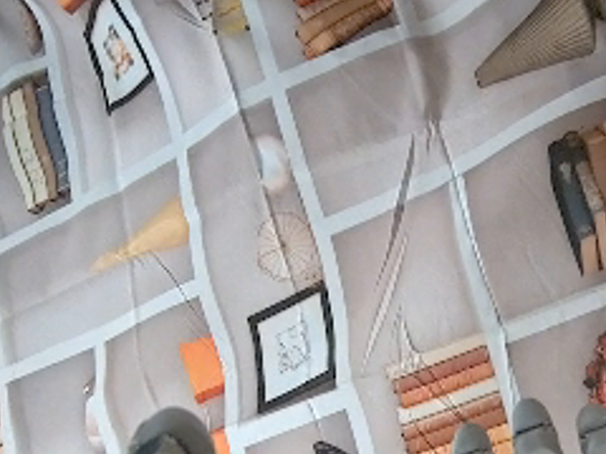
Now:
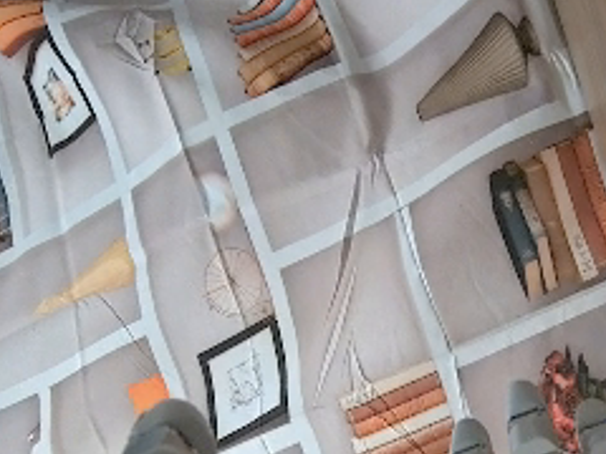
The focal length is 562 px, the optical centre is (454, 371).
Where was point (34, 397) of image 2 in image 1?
[89, 351]
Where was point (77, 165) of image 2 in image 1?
[134, 123]
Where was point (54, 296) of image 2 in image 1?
[110, 253]
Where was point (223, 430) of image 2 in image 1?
[271, 392]
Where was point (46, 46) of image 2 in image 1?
[107, 2]
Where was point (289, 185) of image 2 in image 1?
[343, 150]
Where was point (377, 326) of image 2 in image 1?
[427, 297]
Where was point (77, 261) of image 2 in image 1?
[132, 219]
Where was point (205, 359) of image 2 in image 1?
[255, 322]
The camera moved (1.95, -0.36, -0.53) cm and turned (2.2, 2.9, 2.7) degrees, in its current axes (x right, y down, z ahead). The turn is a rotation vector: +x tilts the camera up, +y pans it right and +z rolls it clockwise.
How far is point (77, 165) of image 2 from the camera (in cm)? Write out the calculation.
Match in image 1: (134, 123)
Lens distortion: small, but non-square pixels can throw off triangulation
Depth ≈ 66.3 cm
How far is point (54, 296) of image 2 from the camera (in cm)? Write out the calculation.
Match in image 1: (110, 253)
Lens distortion: small, but non-square pixels can throw off triangulation
Depth ≈ 64.9 cm
